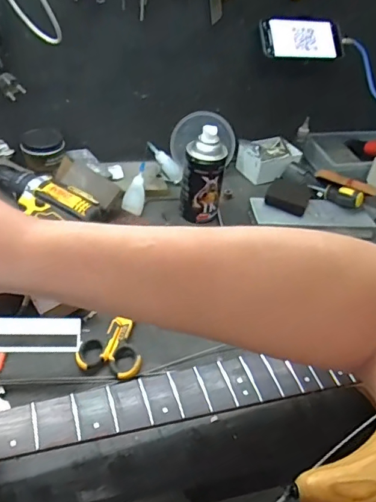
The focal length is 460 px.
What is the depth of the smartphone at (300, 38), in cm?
79.1
